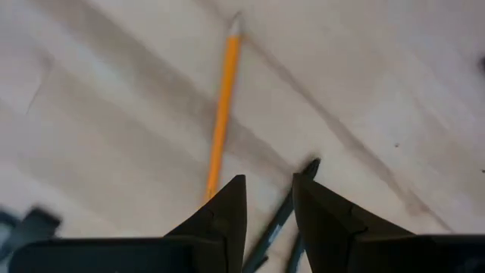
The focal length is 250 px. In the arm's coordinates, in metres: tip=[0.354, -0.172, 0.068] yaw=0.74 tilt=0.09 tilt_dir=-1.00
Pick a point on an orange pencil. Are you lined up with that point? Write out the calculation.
Orange pencil: pixel (220, 122)
Going straight down, the gripper lands at: (260, 121)
Error right in the image ~ -0.028 m
Error up in the image ~ 0.000 m
Image right, in the arm's axes = (cos(yaw), sin(yaw)) = (cos(0.74), sin(0.74)) = (0.738, 0.674)
Image up, in the arm's axes = (-sin(yaw), cos(yaw)) = (-0.674, 0.738)
Move = error right * image right + error up * image up = -0.028 * (0.738, 0.674) + 0.000 * (-0.674, 0.738) = (-0.021, -0.019) m
New position = tip + move = (0.354, -0.172) + (-0.021, -0.019) = (0.333, -0.191) m
Length of the move = sqrt((-0.021)**2 + (-0.019)**2) = 0.028 m
Lined up (within 0.02 m)? 0.028 >= 0.02, so no
